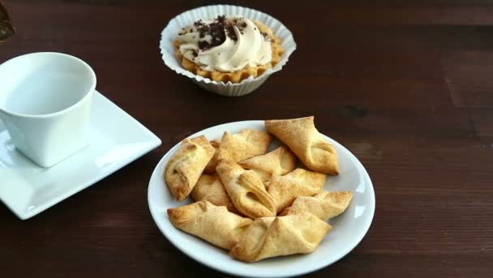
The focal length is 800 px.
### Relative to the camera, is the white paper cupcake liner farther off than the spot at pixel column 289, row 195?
yes

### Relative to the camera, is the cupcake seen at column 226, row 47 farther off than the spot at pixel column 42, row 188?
yes

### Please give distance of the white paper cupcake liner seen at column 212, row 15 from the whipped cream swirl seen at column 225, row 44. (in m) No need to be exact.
approx. 0.07 metres

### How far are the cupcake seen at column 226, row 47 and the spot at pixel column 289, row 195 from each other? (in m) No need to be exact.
approx. 0.17 metres

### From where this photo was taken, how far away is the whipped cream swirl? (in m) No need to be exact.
approx. 0.65 metres

